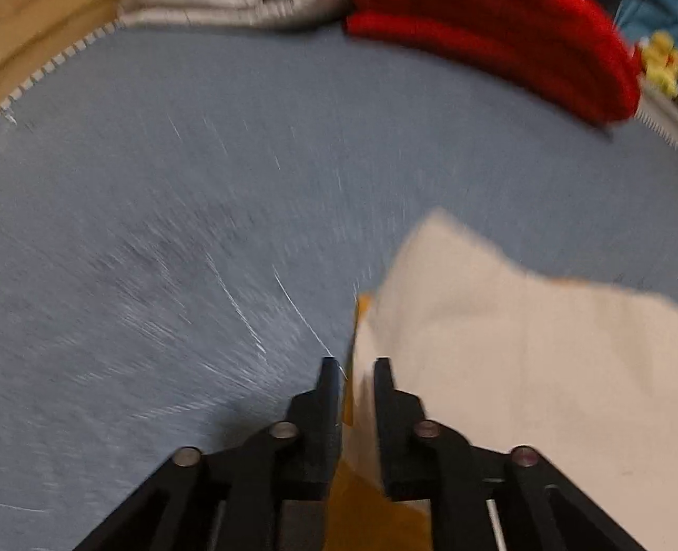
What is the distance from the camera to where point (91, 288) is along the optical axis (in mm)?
170

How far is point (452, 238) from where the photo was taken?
0.22m

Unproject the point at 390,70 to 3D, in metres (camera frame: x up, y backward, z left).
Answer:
(0.284, -0.378, -0.067)

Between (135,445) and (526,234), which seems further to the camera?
(526,234)

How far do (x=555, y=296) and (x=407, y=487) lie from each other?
201mm

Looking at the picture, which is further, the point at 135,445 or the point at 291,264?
the point at 291,264

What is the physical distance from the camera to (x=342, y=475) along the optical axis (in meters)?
0.13

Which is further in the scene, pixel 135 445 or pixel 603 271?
pixel 603 271

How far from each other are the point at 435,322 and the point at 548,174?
0.26m

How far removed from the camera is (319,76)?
0.34 m

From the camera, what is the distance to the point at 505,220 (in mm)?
247

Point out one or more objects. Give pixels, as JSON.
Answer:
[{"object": "folded red blanket", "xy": [490, 13]}]

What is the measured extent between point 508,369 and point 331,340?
4.23 inches

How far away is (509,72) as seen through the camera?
41.1 centimetres

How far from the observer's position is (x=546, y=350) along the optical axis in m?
0.18

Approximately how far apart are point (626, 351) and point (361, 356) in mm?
231

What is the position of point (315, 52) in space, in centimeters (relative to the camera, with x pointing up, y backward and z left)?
(31.8, -38.3, 3.7)

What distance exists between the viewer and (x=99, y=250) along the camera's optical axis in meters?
0.19
